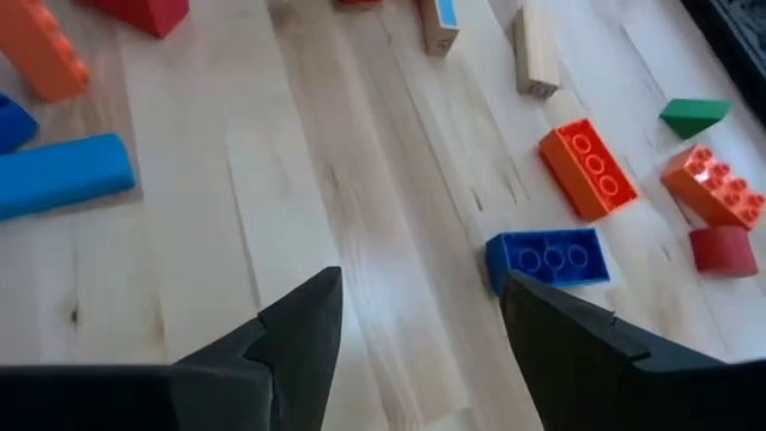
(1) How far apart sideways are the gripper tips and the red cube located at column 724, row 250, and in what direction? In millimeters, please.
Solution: 213 millimeters right
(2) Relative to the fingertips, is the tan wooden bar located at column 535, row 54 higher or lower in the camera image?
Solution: higher
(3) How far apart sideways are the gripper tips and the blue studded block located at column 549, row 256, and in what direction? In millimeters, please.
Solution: 79 millimeters right
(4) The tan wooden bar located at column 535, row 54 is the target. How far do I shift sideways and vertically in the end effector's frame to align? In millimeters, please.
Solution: 95 millimeters right, 69 millimeters up
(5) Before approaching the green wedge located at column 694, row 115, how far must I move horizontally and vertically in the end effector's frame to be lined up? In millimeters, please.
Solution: 225 millimeters right, 26 millimeters up
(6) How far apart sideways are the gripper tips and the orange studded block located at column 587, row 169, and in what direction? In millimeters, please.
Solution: 115 millimeters right
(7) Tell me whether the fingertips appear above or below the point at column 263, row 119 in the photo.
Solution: below
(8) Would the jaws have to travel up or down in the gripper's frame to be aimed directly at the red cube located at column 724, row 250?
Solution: down
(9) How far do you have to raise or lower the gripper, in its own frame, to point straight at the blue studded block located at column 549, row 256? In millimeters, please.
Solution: 41 millimeters down
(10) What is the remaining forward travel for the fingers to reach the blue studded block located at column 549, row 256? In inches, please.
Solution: ~4.0 inches
